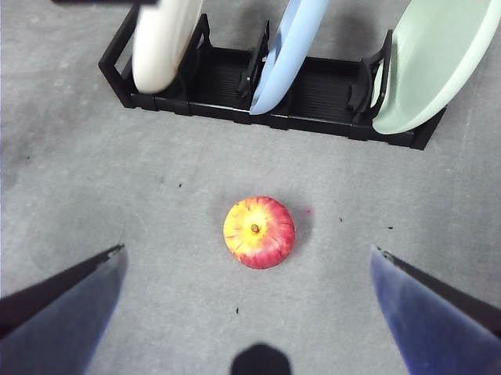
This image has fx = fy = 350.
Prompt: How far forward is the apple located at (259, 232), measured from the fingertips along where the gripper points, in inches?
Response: 7.2 in

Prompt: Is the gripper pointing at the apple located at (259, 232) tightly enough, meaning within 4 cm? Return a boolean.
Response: False

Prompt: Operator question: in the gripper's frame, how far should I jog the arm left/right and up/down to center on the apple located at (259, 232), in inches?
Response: Right 0.1 in, then down 3.6 in

